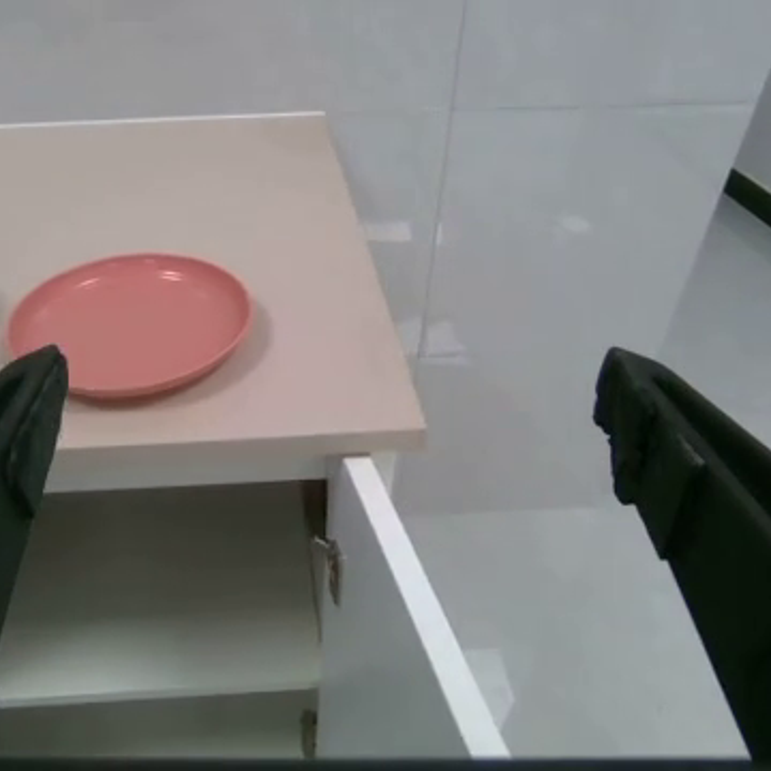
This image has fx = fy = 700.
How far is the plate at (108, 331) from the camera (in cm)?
47.4
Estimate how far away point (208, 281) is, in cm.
52.5
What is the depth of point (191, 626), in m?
0.708
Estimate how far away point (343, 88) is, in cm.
86.9
